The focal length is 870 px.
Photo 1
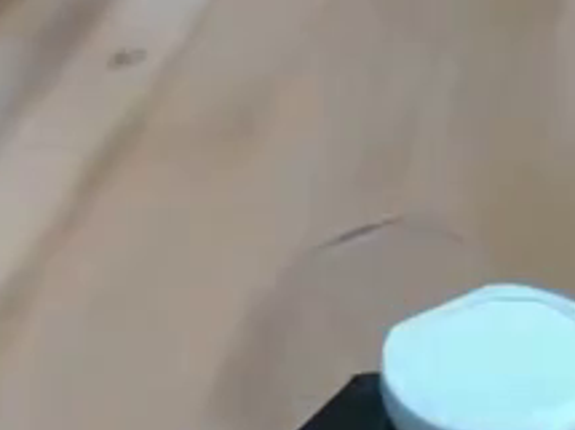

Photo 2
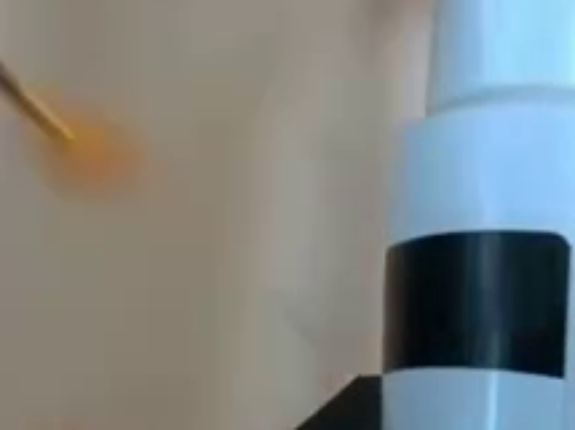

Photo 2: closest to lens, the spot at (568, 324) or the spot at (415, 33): the spot at (568, 324)
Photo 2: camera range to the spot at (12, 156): 28.0 centimeters
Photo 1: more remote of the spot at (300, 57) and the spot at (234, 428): the spot at (300, 57)
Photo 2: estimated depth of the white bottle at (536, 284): 7.8 centimeters
